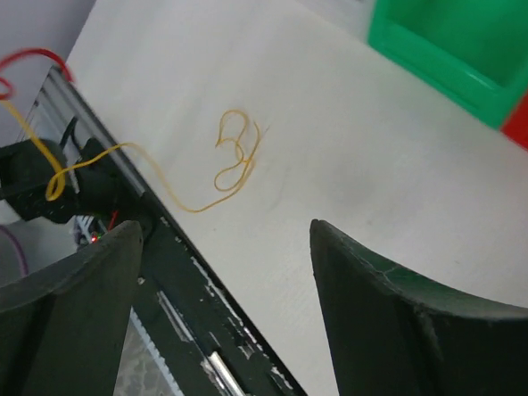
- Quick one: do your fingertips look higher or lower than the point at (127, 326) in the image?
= higher
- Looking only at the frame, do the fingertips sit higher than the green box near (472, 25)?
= no
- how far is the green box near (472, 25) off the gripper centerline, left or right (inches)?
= 7.5 right
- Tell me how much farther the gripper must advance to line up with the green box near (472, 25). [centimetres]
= 19.8
